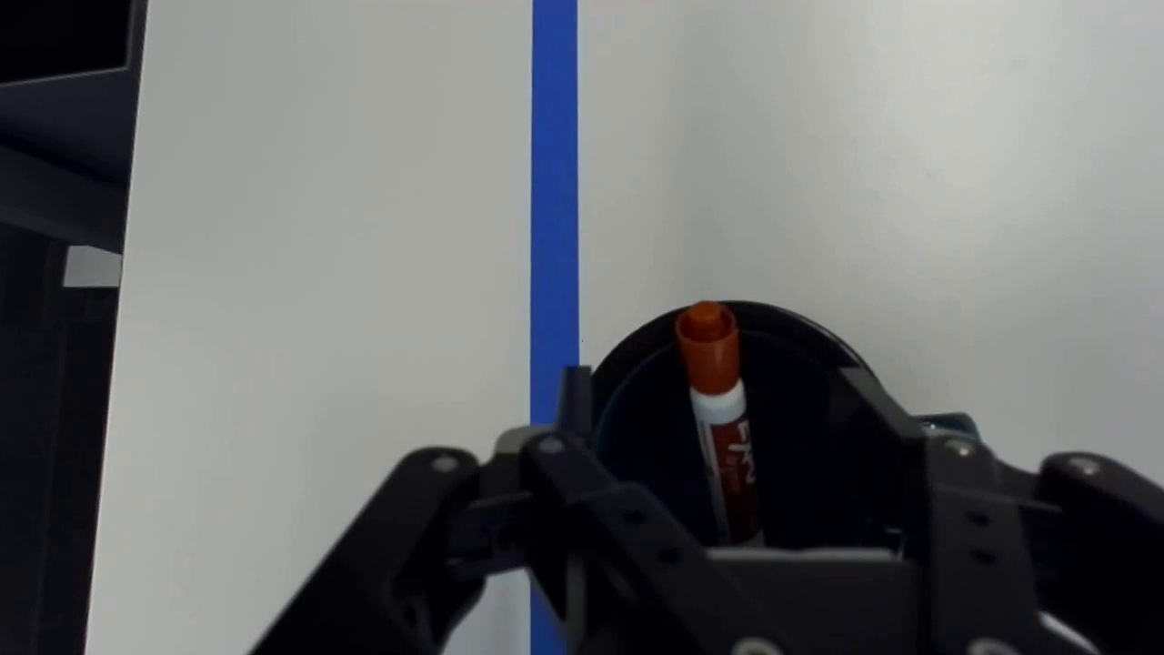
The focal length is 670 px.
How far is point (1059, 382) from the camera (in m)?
0.270
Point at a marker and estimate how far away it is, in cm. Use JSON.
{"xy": [705, 324], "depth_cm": 19.3}
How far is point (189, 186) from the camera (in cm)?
37.9
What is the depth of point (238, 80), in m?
0.383
